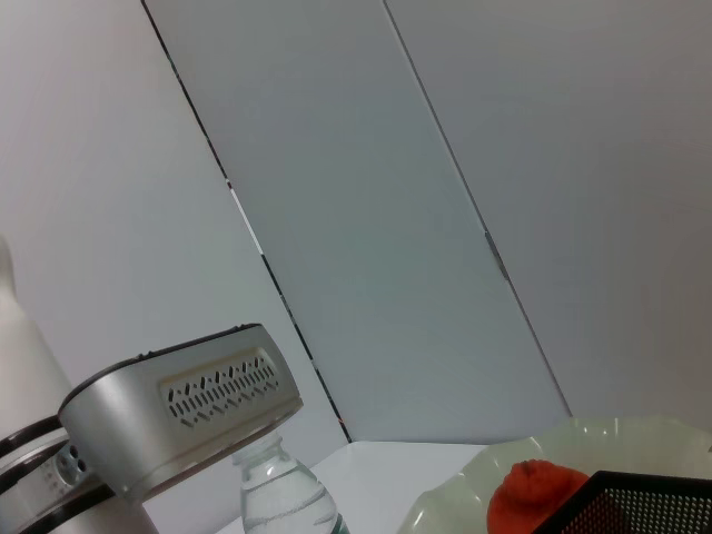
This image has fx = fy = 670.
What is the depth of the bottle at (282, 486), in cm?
41.6
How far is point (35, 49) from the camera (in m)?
0.833
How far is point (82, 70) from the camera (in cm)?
85.8
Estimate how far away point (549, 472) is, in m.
0.442
